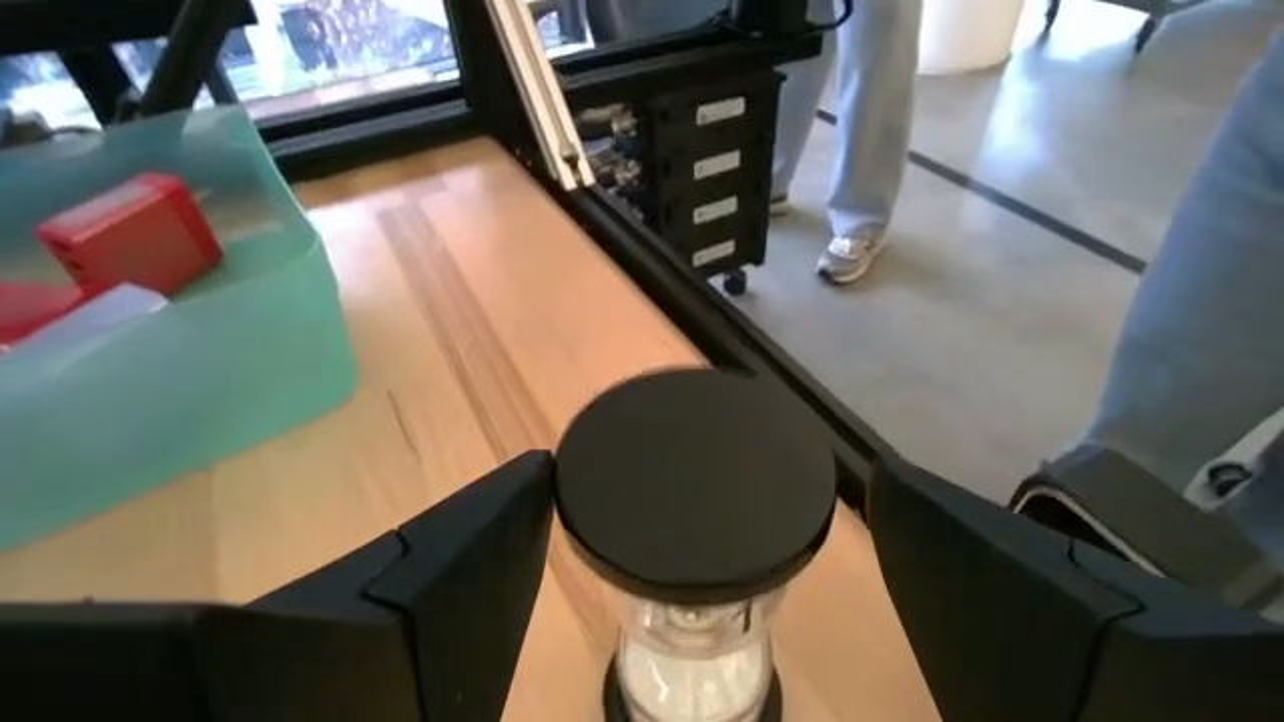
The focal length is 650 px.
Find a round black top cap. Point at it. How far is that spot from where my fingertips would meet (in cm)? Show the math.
Where the fingertips would meet: pixel (708, 481), depth ≈ 11.0 cm
Round black top cap: pixel (697, 494), depth ≈ 9.7 cm
Forward = object depth − fingertip depth = 9.7 − 11.0 = -1.3 cm
Right of the fingertips ≈ -0.3 cm
Down from the fingertips ≈ 0.0 cm
Distance = √(forward² + right² + down²) = √((-1.3)² + (-0.3)² + 0.0²) = 1.3 cm
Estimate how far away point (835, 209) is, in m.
1.770
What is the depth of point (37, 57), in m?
0.625
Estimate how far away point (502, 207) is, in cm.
38.1
